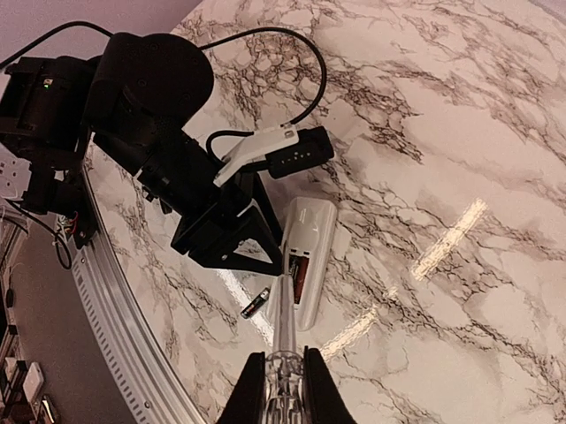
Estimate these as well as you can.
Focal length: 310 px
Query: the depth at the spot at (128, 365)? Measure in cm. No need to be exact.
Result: 37 cm.
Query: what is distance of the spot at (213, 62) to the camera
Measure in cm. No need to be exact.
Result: 45 cm.
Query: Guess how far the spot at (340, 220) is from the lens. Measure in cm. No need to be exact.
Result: 30 cm.
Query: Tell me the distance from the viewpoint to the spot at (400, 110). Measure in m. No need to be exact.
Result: 0.30 m.
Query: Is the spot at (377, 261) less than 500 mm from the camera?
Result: Yep.
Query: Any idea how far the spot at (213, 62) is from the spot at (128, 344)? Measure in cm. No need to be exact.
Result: 46 cm.
